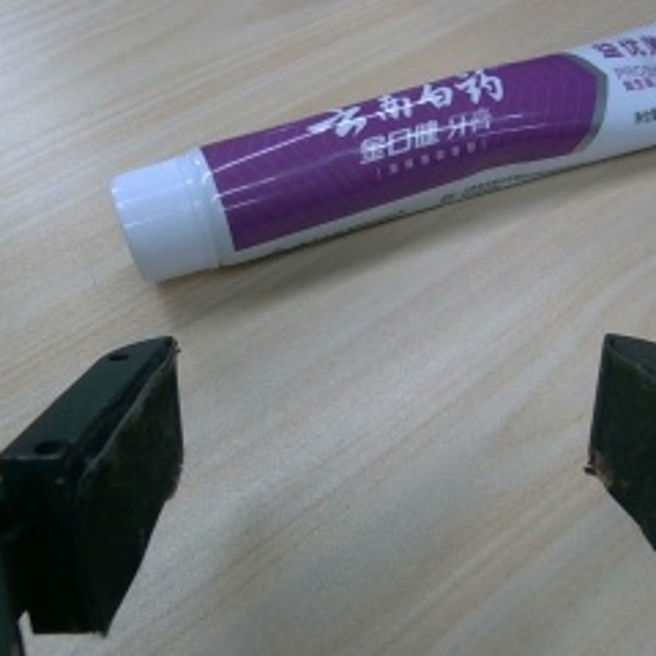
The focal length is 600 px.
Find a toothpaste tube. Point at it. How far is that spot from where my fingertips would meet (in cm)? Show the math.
Where the fingertips would meet: pixel (392, 367), depth ≈ 11.4 cm
Toothpaste tube: pixel (400, 154), depth ≈ 14.7 cm
Forward = object depth - fingertip depth = 14.7 - 11.4 = 3.3 cm
Right of the fingertips ≈ 0.5 cm
Down from the fingertips ≈ -5.1 cm
Total distance = sqrt(forward^2 + right^2 + down^2) = sqrt(3.3^2 + 0.5^2 + (-5.1)^2) = 6.1 cm
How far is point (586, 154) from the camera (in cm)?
16.8
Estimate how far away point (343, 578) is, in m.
0.12
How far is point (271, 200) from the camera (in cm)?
14.1
